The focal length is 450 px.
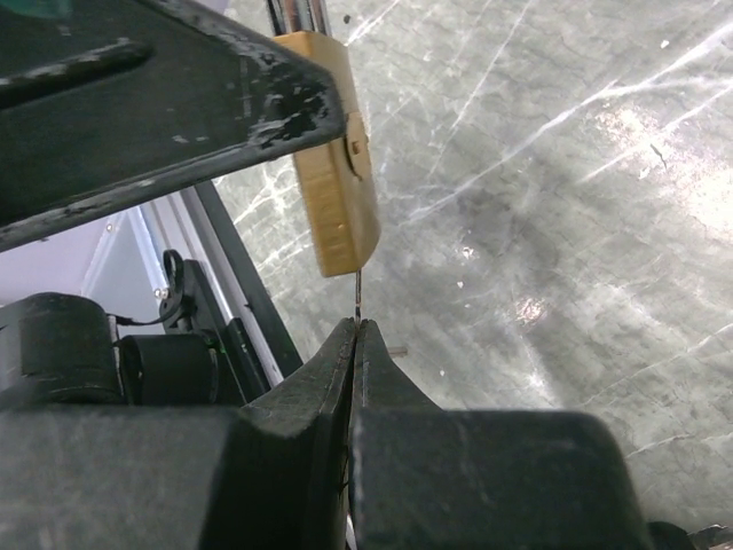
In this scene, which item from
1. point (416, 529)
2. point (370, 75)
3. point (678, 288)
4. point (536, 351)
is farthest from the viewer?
point (370, 75)

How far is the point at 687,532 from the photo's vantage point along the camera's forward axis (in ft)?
0.500

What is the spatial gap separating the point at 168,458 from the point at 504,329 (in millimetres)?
187

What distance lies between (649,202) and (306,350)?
20.7 cm

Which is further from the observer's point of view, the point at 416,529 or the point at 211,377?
the point at 211,377

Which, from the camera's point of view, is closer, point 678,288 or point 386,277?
point 678,288

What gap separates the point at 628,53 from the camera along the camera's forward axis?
0.178 metres

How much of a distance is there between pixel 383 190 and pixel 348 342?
15.4 cm

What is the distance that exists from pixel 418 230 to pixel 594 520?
8.44 inches

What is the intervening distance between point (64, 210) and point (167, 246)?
0.384 meters

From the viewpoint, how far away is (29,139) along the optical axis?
79 millimetres

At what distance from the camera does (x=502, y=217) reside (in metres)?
0.208

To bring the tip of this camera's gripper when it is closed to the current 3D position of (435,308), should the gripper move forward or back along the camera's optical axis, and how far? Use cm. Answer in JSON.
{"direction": "forward", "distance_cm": 7.9}

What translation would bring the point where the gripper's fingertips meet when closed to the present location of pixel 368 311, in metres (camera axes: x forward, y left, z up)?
(0.109, -0.002, -0.004)

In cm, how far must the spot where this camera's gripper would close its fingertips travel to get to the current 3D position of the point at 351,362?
4.4

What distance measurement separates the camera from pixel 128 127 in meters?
0.081

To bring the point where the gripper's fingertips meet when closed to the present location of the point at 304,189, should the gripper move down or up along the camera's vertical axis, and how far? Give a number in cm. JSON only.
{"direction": "up", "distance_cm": 3.6}

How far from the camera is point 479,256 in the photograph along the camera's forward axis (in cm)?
21.4

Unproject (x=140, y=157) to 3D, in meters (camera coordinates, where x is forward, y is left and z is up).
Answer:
(0.083, 0.043, 0.021)

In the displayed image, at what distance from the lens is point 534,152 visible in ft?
0.659

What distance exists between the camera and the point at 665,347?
16.1cm

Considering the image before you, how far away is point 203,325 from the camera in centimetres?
36.2

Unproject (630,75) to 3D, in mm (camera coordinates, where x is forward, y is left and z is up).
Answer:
(177, -102, 78)

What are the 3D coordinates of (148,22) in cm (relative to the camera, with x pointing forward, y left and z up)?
(7.6, 3.9, 4.3)

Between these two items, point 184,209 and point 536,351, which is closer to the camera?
point 536,351

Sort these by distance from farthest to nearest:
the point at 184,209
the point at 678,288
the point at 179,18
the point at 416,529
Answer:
the point at 184,209, the point at 678,288, the point at 179,18, the point at 416,529

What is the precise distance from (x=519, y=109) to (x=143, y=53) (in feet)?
0.565
